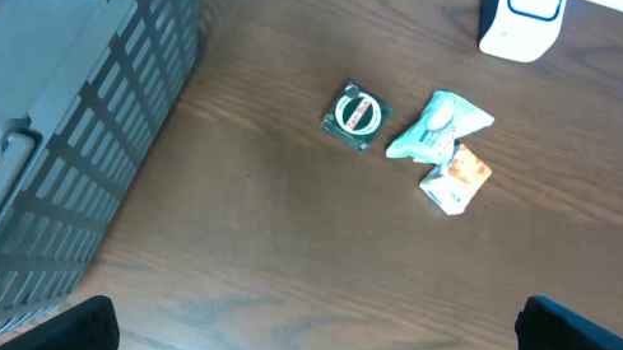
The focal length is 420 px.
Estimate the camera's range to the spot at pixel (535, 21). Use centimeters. roughly 51.3 cm
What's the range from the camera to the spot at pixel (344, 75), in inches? roughly 21.0 in
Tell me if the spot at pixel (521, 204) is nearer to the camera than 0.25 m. no
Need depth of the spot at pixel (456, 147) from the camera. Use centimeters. roughly 49.7 cm
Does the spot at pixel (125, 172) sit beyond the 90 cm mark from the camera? no
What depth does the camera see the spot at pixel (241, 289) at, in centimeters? roughly 45.0 cm
